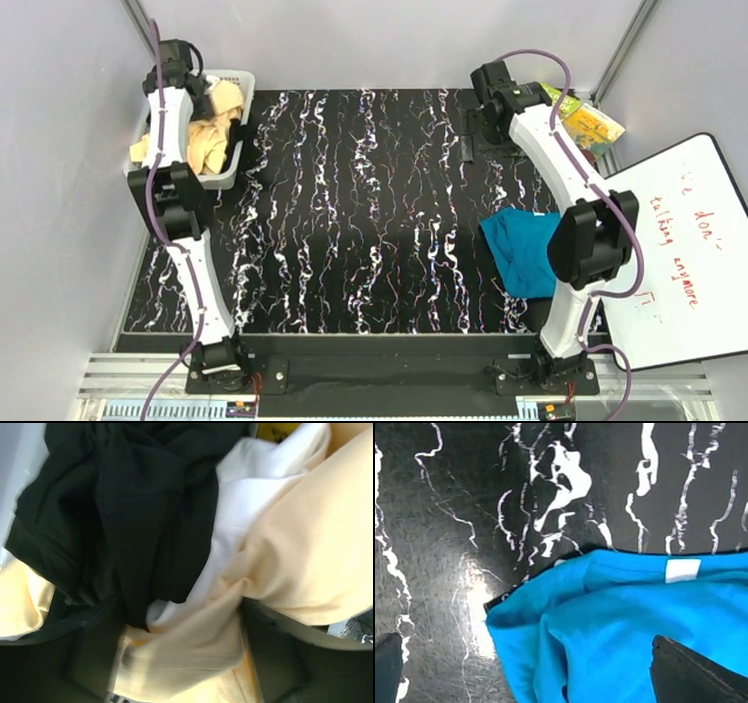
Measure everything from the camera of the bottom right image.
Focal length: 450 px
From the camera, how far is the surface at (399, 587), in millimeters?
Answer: 297 millimeters.
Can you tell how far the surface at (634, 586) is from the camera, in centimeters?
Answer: 32.3 centimeters.
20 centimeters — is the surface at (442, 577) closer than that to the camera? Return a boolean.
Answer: False
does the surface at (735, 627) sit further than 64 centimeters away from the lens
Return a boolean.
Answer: False
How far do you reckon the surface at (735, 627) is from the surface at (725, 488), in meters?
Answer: 0.097 meters.
